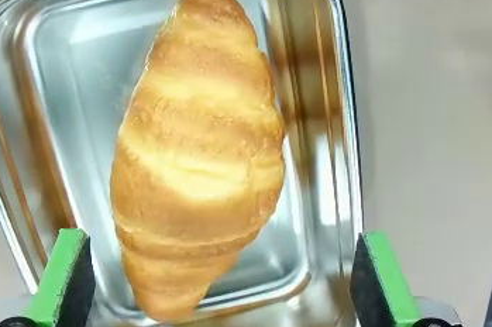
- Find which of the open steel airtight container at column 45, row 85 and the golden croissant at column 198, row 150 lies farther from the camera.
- The open steel airtight container lies farther out.
